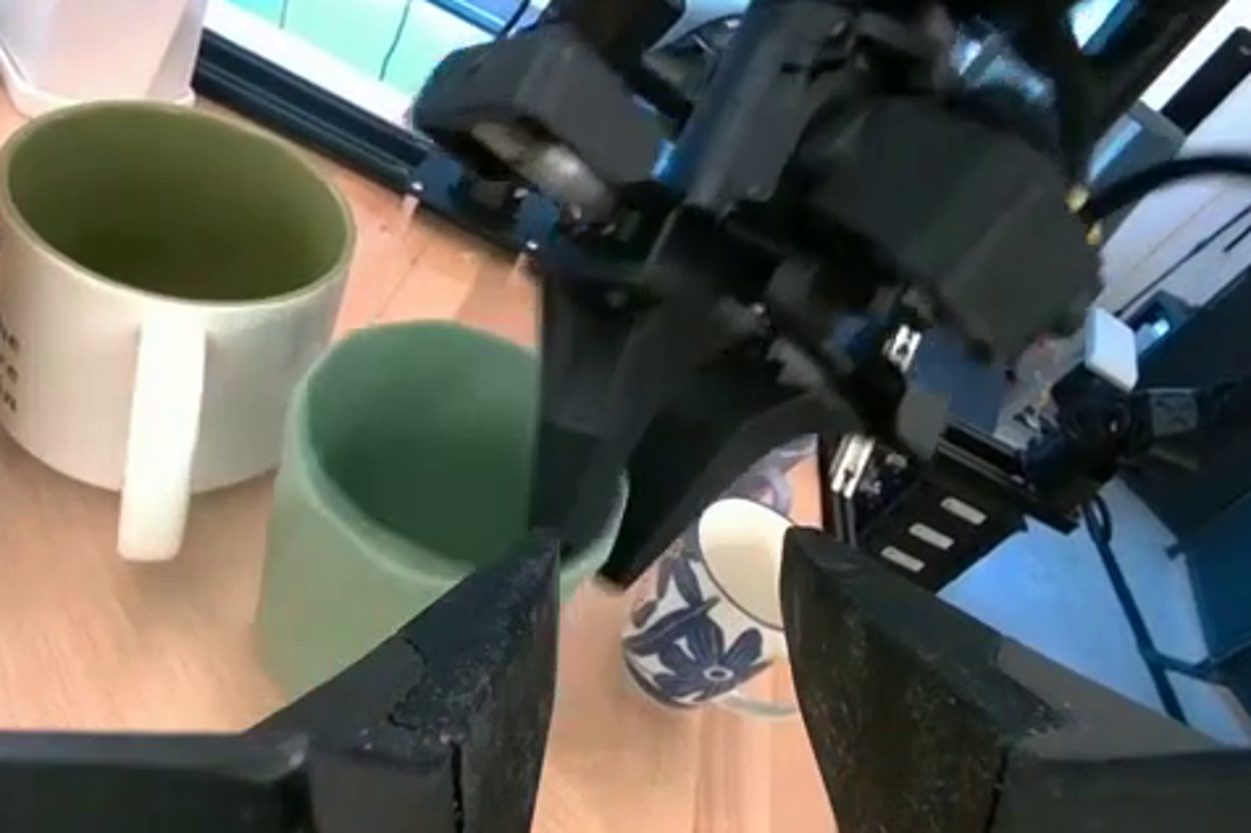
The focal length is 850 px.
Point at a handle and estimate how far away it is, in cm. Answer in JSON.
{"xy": [169, 387], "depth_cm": 21.7}
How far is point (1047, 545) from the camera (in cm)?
259.4
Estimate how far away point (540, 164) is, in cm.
17.8
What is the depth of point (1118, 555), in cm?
269.3
